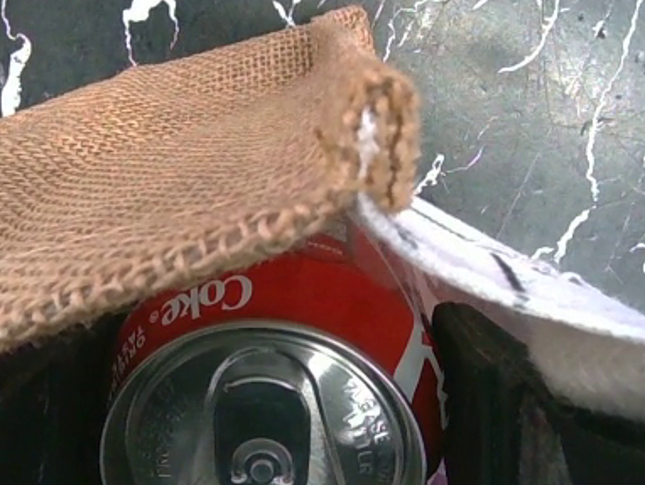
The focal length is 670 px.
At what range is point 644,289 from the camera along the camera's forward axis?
218 mm

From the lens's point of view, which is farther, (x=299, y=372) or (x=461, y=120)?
(x=461, y=120)

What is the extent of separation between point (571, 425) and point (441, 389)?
4.3cm

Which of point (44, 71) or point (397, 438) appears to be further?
point (44, 71)

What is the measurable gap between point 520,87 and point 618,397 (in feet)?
0.48

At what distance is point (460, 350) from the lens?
12.1 centimetres

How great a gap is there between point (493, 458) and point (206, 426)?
0.05 m

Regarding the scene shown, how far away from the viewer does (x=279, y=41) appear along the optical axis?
191mm

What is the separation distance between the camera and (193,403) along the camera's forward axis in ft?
0.35

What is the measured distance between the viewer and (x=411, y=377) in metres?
0.11

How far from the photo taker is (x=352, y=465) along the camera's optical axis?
11.0cm

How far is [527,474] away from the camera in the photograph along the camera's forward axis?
9.1 centimetres

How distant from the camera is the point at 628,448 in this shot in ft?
0.22

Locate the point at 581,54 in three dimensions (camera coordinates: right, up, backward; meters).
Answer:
(0.078, 0.056, -0.198)

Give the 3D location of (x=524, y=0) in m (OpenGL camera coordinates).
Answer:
(0.059, 0.071, -0.194)

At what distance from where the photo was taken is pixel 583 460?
0.243 ft

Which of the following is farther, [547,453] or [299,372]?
[299,372]

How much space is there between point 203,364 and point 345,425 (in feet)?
0.08

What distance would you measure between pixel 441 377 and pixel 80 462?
0.221 feet

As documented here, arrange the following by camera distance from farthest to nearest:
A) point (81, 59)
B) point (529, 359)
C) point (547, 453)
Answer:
point (81, 59)
point (529, 359)
point (547, 453)

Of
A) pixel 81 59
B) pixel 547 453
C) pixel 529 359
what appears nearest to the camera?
pixel 547 453

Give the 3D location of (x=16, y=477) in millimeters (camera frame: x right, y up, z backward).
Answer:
(-43, -33, -93)

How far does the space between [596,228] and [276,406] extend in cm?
14.7
